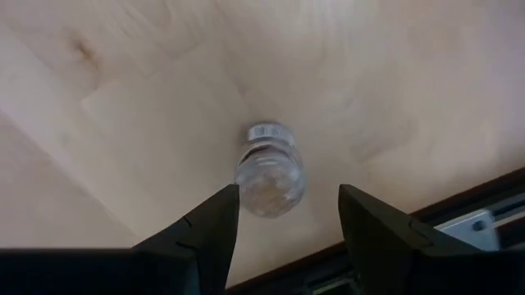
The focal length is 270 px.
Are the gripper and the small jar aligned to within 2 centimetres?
yes
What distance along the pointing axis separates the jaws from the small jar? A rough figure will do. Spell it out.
two centimetres
